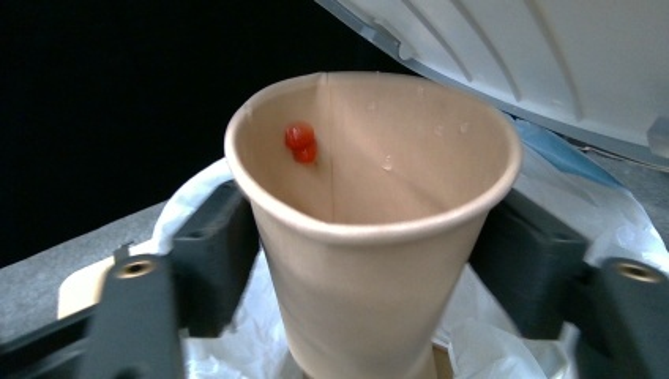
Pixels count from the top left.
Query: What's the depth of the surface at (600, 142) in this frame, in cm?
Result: 15.3 centimetres
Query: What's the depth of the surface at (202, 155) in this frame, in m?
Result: 1.000 metres
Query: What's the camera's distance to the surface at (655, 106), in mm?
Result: 107 millimetres
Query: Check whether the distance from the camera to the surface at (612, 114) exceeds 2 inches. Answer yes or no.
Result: yes
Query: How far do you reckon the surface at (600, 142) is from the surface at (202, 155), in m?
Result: 0.988 metres
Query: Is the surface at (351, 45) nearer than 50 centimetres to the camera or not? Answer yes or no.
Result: no
